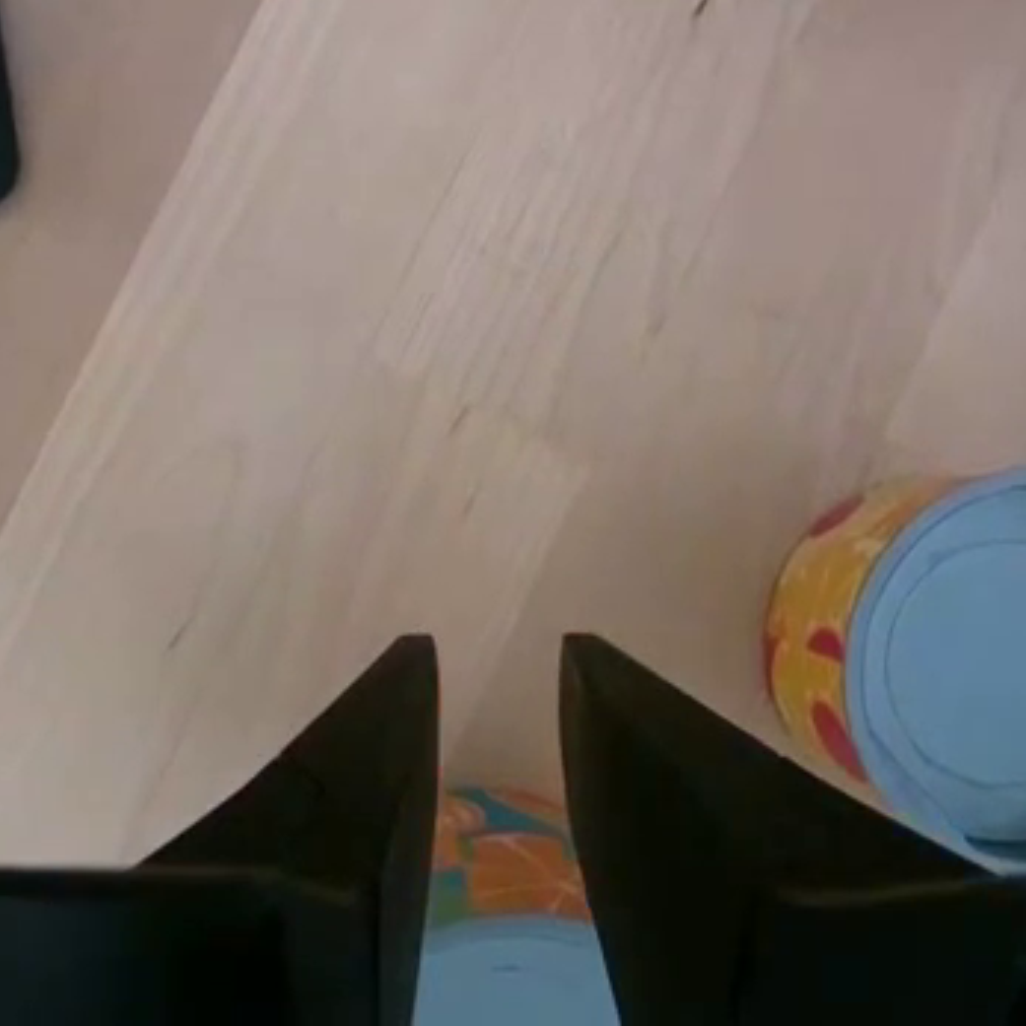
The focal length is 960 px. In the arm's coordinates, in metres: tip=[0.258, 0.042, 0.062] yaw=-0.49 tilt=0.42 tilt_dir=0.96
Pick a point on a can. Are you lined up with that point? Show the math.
Can: pixel (1009, 646)
Where the gripper would land: (440, 633)
Gap right in the picture ≈ 0.091 m
Gap up in the picture ≈ -0.001 m
Picture right, in the arm's axes = (cos(yaw), sin(yaw)) = (cos(-0.49), sin(-0.49)) = (0.882, -0.471)
Picture up, in the arm's axes = (-sin(yaw), cos(yaw)) = (0.471, 0.882)
Move = gap right × picture right + gap up × picture up = 0.091 × (0.882, -0.471) + (-0.001) × (0.471, 0.882) = (0.080, -0.044) m
Goal = tip + move = (0.258, 0.042) + (0.080, -0.044) = (0.338, -0.002) m
Distance to move = √(0.080² + (-0.044)²) = 0.091 m
Lined up (within 0.02 m)? 0.091 ≥ 0.02, so no
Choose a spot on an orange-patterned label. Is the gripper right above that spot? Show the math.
Orange-patterned label: pixel (853, 533)
Where the gripper would land: (440, 633)
Gap right in the picture ≈ 0.070 m
Gap up in the picture ≈ 0.018 m
Picture right, in the arm's axes = (cos(yaw), sin(yaw)) = (cos(-0.49), sin(-0.49)) = (0.882, -0.471)
Picture up, in the arm's axes = (-sin(yaw), cos(yaw)) = (0.471, 0.882)
Move = gap right × picture right + gap up × picture up = 0.070 × (0.882, -0.471) + 0.018 × (0.471, 0.882) = (0.070, -0.017) m
Goal = tip + move = (0.258, 0.042) + (0.070, -0.017) = (0.328, 0.025) m
Distance to move = √(0.070² + (-0.017)²) = 0.072 m
Lined up (within 0.02 m)? 0.072 ≥ 0.02, so no
